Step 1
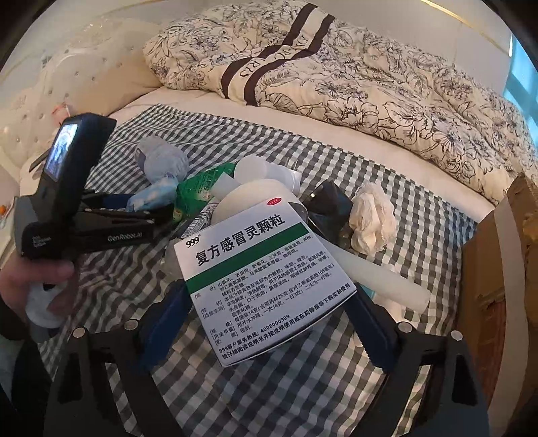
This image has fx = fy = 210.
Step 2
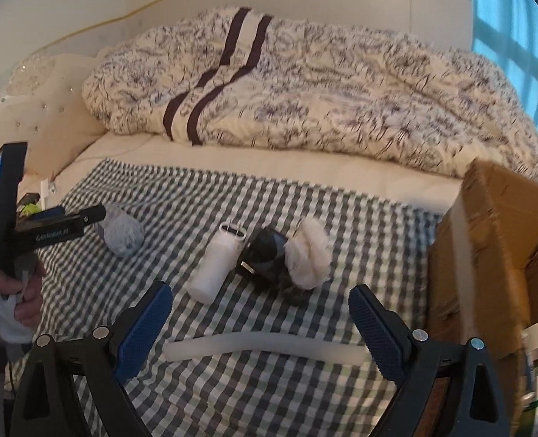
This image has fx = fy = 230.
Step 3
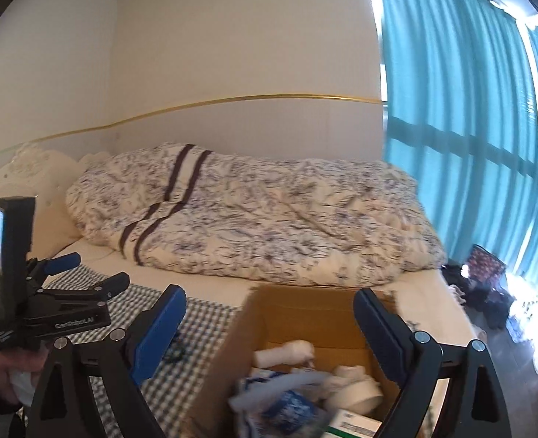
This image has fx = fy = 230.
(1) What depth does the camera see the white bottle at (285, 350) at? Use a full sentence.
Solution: The distance between the camera and the white bottle at (285, 350) comes out to 0.335 m.
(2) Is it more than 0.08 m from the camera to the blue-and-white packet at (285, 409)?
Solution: Yes.
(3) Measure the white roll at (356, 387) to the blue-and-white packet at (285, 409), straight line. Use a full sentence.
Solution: As the crow flies, the white roll at (356, 387) to the blue-and-white packet at (285, 409) is 0.097 m.
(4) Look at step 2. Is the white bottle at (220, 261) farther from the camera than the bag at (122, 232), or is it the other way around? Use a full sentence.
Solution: Looking at the white bottle at (220, 261) and the bag at (122, 232), the one further back is the bag.
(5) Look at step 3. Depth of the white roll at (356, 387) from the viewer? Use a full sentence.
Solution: The white roll at (356, 387) appears at a camera distance of 0.222 m.
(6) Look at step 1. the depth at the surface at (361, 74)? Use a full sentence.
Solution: The distance between the lens and the surface at (361, 74) is 0.453 m.
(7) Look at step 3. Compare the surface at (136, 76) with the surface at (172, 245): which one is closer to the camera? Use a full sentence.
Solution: Of the two, the surface at (136, 76) and the surface at (172, 245), the one nearest the camera is the surface at (172, 245).
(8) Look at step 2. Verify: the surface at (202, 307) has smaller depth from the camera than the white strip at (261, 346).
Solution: No.
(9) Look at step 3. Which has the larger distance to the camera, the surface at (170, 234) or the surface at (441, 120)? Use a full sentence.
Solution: Between the surface at (170, 234) and the surface at (441, 120), the one lying at greater depth is the surface at (441, 120).
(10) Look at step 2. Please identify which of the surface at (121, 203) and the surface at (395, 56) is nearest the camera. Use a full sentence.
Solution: In the comparison between the surface at (121, 203) and the surface at (395, 56), the closer to the camera is the surface at (121, 203).
